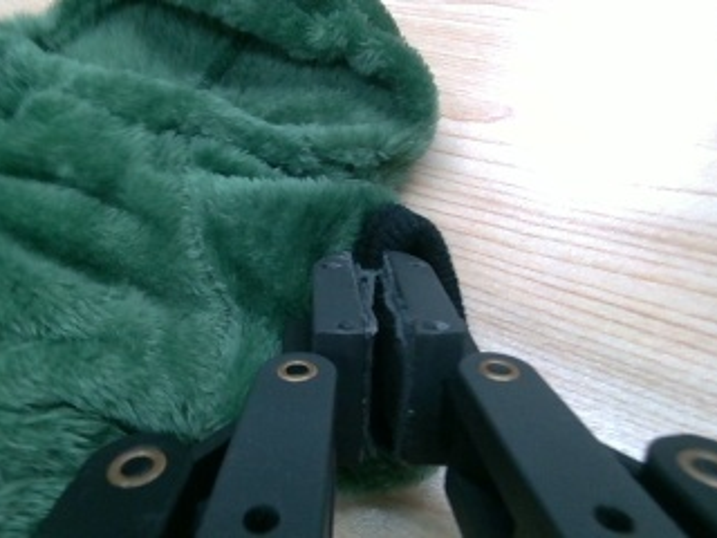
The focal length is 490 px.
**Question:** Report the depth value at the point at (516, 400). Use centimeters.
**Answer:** About 6.3cm.

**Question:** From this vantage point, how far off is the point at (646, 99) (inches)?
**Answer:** Close to 5.8in.

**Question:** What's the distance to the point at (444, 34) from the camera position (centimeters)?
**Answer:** Roughly 16.8cm.

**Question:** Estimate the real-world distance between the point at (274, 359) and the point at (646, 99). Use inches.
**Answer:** The distance is about 5.5in.

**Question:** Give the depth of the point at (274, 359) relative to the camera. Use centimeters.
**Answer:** It's 7.0cm away.

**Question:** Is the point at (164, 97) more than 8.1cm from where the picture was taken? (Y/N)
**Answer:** Y.

